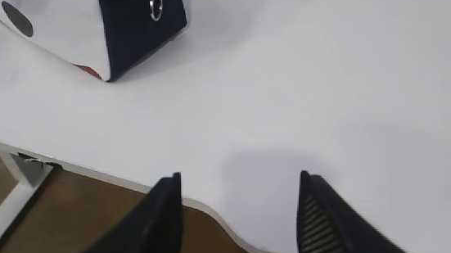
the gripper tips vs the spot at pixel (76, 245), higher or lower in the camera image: higher
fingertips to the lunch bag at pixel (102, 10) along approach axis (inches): 11.6
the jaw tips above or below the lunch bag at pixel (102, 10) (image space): below
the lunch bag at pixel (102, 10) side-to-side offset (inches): left 4.9
